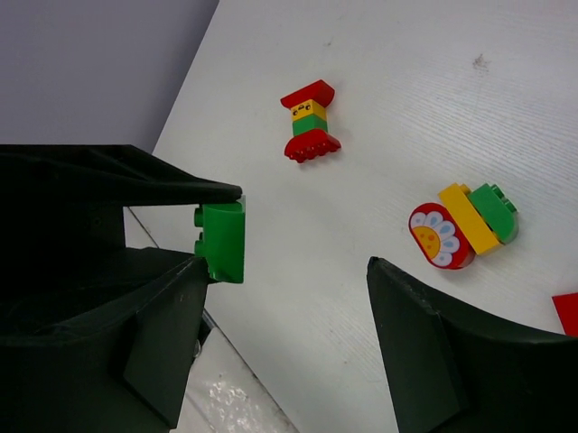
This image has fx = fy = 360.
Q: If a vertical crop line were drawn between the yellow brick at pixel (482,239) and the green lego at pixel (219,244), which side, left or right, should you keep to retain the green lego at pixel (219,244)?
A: left
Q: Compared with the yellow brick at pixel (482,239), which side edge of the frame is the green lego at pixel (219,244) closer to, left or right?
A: left
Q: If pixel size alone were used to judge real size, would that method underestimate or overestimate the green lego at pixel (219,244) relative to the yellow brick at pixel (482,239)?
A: overestimate
